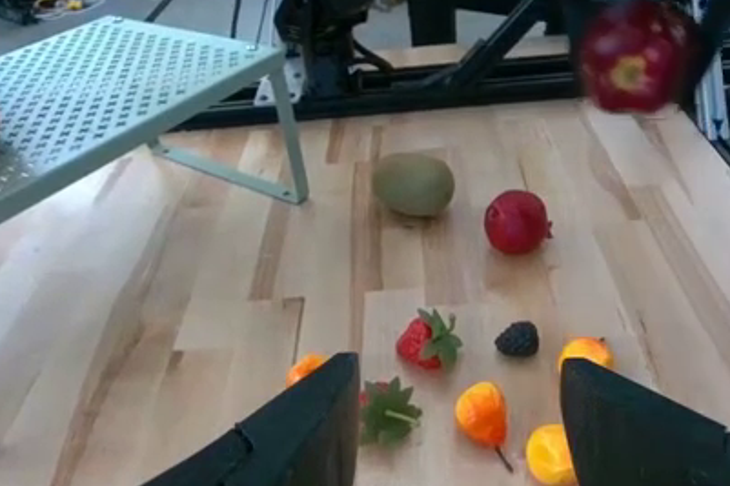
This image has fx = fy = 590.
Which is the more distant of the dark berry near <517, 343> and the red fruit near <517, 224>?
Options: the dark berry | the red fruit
the red fruit
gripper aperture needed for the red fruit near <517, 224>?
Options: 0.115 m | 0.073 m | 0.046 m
0.046 m
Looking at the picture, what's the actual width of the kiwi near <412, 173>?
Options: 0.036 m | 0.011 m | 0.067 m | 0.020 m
0.067 m
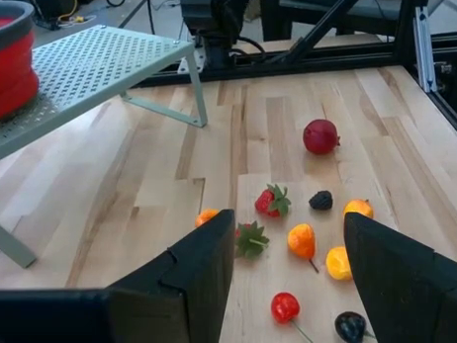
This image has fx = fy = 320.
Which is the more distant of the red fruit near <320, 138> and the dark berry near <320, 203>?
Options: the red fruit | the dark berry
the red fruit
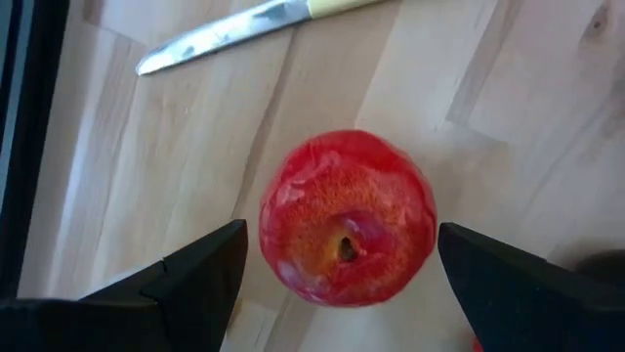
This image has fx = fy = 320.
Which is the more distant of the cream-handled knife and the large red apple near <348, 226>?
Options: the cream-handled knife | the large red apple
the cream-handled knife
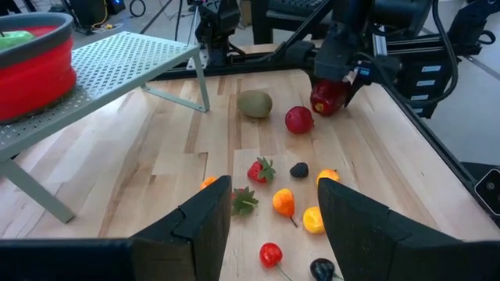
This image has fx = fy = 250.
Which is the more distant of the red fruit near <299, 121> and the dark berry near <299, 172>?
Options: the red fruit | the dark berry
the red fruit
